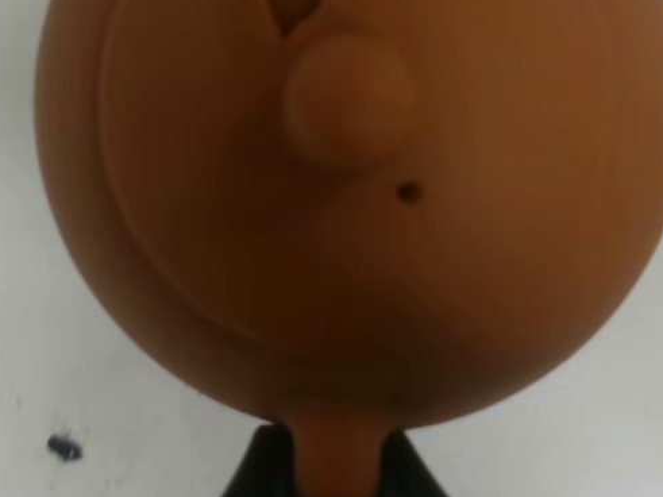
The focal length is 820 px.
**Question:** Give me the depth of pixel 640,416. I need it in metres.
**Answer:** About 0.228 m

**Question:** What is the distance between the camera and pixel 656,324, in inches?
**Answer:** About 9.0 in

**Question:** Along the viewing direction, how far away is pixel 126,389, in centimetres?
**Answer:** About 22.8 cm

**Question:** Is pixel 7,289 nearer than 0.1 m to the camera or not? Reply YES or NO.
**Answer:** NO

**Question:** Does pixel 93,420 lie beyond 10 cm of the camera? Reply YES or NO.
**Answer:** YES

